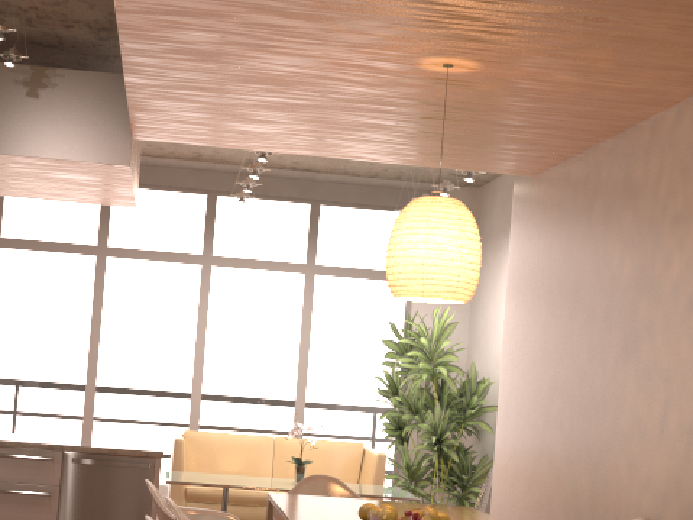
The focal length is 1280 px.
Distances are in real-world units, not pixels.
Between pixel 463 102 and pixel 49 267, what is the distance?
684cm

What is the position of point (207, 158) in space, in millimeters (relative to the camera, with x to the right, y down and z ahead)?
(-1337, -968, 12288)

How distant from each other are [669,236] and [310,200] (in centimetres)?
687

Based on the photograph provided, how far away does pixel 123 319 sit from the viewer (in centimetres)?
1227

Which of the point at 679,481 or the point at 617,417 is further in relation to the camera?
the point at 617,417

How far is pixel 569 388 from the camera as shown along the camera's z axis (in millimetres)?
7231

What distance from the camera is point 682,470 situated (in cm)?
560

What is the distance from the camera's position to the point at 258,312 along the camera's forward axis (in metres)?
12.5

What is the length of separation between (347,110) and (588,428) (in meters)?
2.11

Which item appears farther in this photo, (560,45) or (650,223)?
(650,223)

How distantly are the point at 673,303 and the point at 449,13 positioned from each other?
6.11 ft

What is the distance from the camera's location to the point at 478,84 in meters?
5.98

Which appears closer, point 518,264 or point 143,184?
point 518,264

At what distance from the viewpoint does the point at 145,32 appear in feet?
17.9

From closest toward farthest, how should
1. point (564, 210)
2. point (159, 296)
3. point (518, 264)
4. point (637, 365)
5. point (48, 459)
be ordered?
1. point (637, 365)
2. point (48, 459)
3. point (564, 210)
4. point (518, 264)
5. point (159, 296)

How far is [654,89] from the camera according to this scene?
5832 millimetres

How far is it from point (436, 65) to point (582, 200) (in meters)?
1.97

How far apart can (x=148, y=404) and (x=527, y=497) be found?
536 cm

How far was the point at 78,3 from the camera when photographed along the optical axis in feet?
23.9

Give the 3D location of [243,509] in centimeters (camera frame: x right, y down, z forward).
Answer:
(-85, 206, 1046)

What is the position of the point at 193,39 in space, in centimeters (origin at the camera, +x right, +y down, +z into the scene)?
(-66, -94, 552)

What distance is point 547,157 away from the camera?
25.1 feet

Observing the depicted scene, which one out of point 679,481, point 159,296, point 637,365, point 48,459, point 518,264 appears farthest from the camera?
point 159,296
